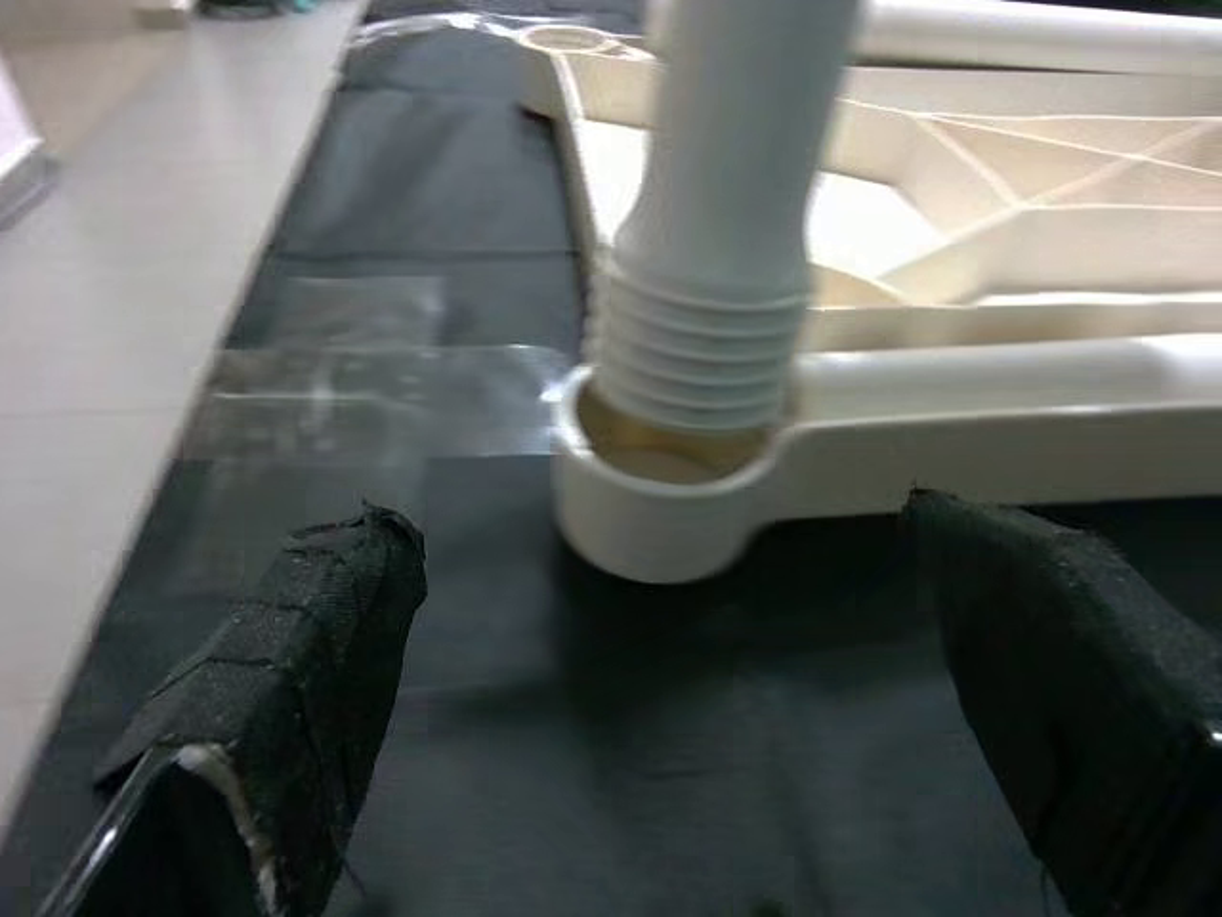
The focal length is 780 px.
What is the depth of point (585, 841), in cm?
13.0
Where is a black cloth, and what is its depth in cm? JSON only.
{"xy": [739, 744], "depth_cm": 14.6}
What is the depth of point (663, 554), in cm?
16.2
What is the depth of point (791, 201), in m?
0.13
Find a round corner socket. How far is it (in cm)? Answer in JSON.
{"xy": [655, 505], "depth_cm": 15.2}
